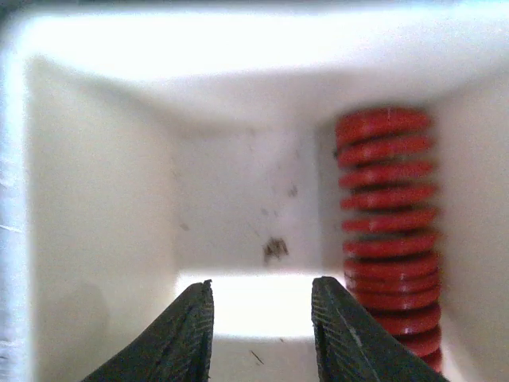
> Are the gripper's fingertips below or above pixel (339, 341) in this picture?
above
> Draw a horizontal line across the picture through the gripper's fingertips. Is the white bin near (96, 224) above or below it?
above
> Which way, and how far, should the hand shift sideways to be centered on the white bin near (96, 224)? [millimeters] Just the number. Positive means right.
-39
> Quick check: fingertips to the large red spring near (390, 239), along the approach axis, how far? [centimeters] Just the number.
0.8
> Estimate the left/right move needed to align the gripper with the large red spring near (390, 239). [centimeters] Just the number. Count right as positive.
+4.1
